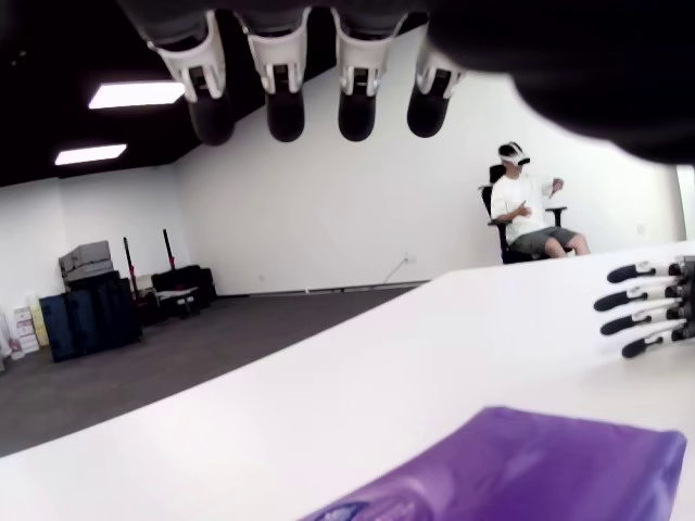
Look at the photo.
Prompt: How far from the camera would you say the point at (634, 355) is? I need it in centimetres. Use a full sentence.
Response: The point at (634, 355) sits 28.6 cm from the camera.

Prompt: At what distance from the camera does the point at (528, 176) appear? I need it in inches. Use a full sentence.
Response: The depth of the point at (528, 176) is 128.9 in.

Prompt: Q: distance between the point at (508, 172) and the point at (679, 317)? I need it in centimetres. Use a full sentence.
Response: distance from the point at (508, 172) to the point at (679, 317) is roughly 320.1 cm

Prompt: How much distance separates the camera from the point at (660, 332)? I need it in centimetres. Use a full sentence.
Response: From the lens, the point at (660, 332) is about 28.0 cm away.

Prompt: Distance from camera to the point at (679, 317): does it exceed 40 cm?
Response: No

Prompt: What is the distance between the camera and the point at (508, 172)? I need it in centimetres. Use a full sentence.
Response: Looking through the camera, the point at (508, 172) is about 322.5 cm away.

